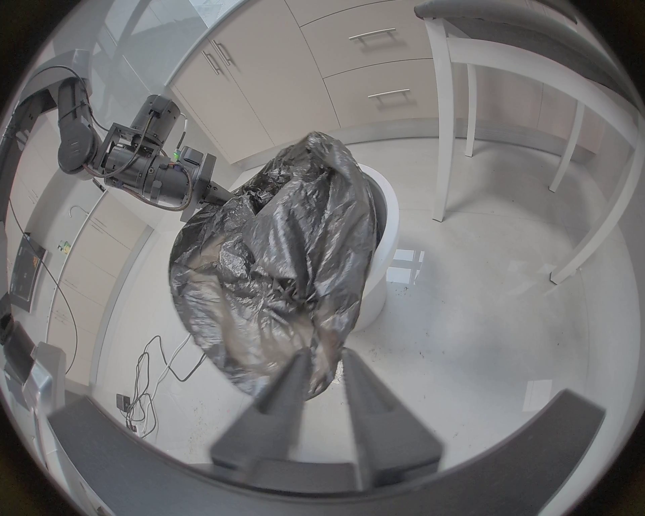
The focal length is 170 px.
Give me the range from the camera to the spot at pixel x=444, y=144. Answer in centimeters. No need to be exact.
around 24 cm

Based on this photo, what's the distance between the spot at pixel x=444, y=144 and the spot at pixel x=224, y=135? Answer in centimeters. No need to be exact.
around 109 cm

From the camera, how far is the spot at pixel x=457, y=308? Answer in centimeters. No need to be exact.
around 28 cm

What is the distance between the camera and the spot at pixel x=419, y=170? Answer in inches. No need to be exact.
around 20 in

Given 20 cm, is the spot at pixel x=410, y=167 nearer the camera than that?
no

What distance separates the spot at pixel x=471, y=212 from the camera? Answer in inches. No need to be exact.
around 14 in

